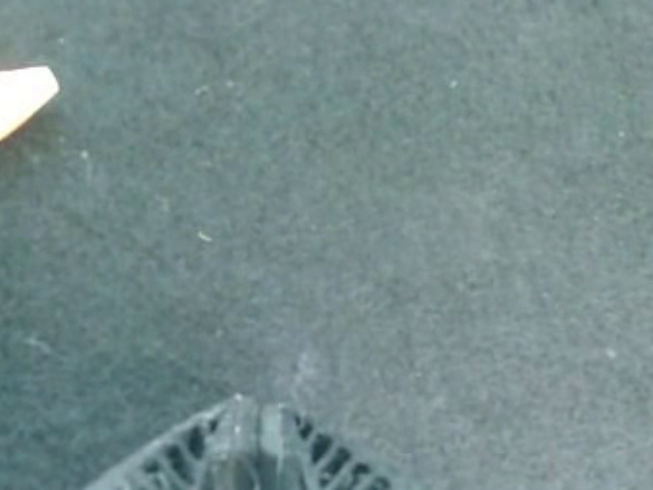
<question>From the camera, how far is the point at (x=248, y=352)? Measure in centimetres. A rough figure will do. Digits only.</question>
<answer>14</answer>
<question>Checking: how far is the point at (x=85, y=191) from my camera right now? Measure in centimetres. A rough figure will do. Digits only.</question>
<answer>14</answer>
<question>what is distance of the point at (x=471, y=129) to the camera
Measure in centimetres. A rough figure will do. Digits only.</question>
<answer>15</answer>
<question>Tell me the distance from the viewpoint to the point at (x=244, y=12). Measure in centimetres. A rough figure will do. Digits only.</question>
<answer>15</answer>
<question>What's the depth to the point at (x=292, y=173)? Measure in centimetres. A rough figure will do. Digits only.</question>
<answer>15</answer>
